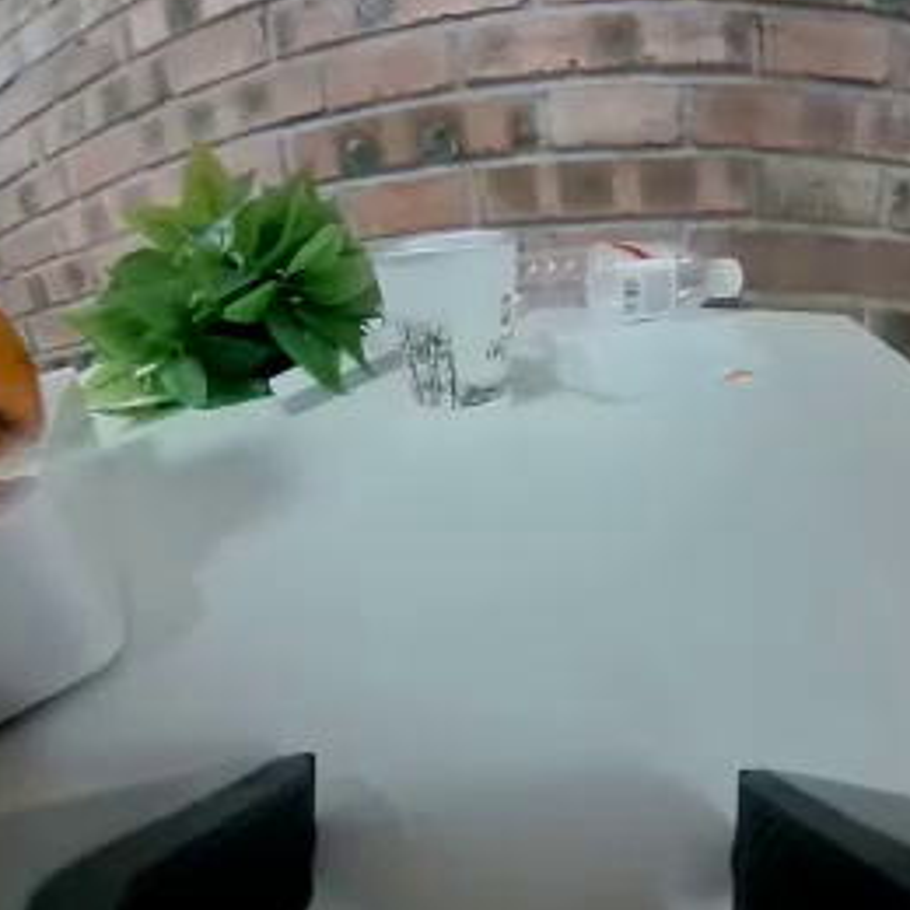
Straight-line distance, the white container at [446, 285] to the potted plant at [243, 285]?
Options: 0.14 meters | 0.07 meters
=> 0.14 meters
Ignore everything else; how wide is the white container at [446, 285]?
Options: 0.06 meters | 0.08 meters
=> 0.06 meters
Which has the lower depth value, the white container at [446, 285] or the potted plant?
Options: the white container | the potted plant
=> the white container
